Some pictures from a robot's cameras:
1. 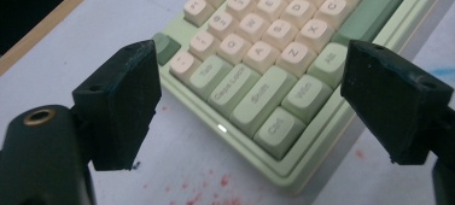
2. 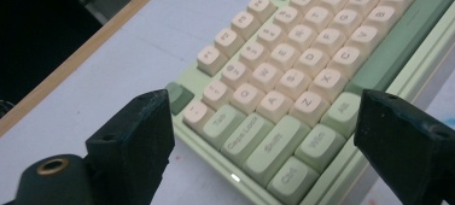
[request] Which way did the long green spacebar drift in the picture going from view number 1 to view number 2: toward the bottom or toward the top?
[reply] toward the bottom
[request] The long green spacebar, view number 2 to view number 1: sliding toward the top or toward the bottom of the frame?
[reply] toward the top
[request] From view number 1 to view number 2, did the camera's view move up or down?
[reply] up
